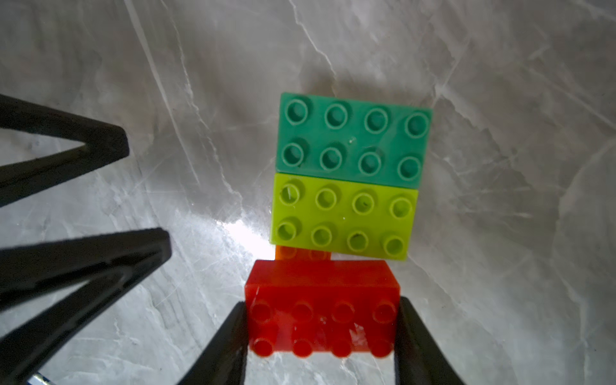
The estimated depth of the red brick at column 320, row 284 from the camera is 0.086 meters.
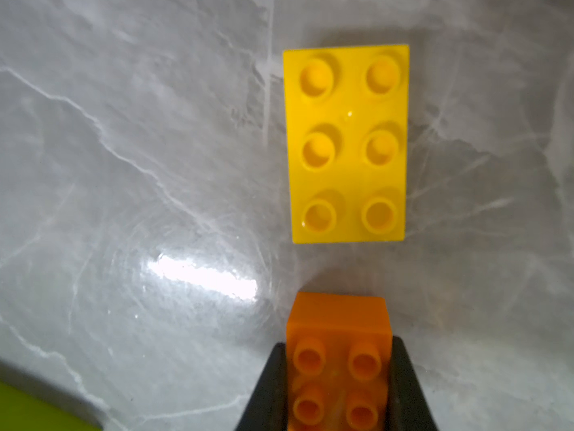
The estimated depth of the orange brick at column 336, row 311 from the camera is 0.089 meters.
